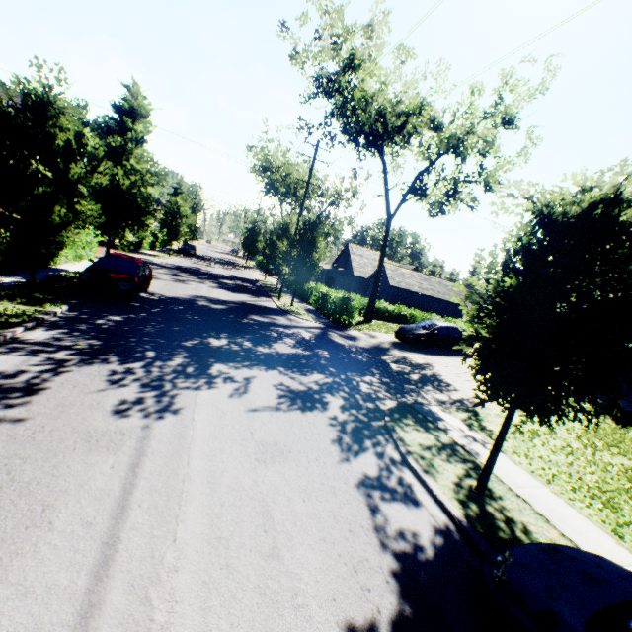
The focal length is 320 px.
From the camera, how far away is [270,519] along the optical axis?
14.4 ft

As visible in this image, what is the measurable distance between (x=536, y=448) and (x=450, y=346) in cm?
1001

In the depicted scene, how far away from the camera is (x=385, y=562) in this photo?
4234 mm

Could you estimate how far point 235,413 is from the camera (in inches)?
271

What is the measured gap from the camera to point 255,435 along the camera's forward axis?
6258 mm

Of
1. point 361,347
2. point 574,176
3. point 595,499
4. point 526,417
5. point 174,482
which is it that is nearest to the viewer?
point 174,482

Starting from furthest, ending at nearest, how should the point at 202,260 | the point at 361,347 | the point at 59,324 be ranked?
1. the point at 202,260
2. the point at 361,347
3. the point at 59,324

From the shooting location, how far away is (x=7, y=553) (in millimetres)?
3162

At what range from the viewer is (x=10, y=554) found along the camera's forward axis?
3.16 metres

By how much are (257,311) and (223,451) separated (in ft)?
43.5

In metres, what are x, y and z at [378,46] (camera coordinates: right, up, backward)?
(3.43, 14.73, -17.30)

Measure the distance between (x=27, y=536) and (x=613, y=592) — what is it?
6177 millimetres

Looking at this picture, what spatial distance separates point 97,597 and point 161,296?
47.2ft

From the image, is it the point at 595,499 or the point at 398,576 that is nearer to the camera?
the point at 398,576

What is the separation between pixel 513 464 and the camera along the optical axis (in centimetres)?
782

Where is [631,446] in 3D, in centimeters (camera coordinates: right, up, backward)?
(1058, -439, -1059)

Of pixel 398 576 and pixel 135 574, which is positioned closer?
pixel 135 574

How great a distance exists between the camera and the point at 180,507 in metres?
4.21

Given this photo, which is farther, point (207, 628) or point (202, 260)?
point (202, 260)

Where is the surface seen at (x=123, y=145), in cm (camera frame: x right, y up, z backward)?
(-918, 814, -1510)

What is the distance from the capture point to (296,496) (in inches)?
196

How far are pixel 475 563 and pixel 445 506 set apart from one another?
988 millimetres

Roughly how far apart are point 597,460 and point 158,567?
37.2 feet
